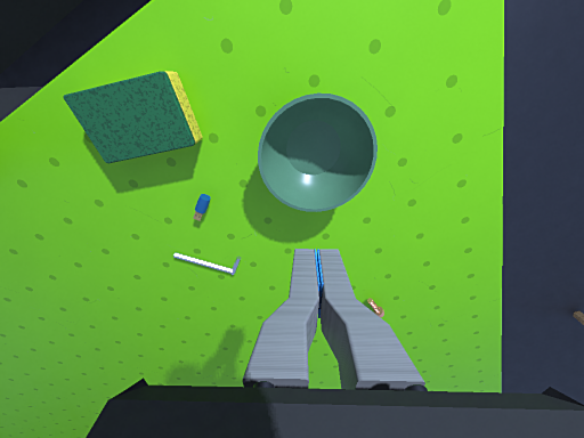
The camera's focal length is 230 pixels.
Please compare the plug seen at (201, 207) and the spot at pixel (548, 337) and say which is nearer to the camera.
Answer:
plug seen at (201, 207)
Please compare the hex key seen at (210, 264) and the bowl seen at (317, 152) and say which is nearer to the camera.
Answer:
bowl
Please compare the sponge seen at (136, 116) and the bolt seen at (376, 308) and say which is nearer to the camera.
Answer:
sponge
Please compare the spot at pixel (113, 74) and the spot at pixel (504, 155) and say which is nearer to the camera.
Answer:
spot at pixel (113, 74)
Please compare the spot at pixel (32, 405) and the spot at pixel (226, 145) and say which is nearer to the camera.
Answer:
spot at pixel (226, 145)
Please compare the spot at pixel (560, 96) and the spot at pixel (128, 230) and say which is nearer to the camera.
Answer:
spot at pixel (128, 230)
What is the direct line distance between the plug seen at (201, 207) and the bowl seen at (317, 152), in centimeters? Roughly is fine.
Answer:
13
